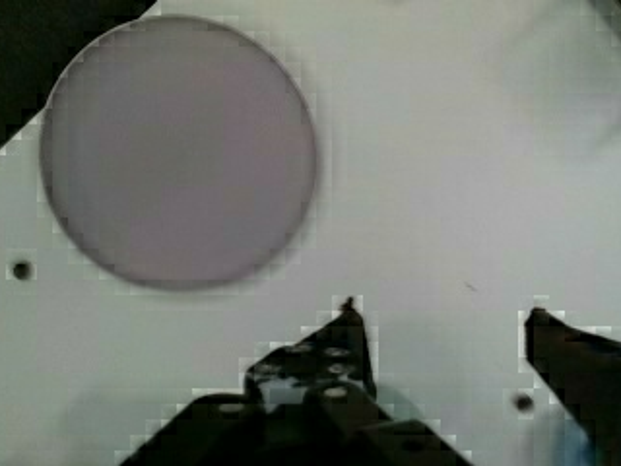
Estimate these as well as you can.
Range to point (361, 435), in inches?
Around 3.4 inches.
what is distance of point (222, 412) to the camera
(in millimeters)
I'd estimate 102 millimeters.
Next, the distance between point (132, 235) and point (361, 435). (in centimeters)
Somewhere around 37.2 centimeters.
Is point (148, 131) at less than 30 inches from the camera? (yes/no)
Yes
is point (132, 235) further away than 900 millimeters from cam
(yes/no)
No
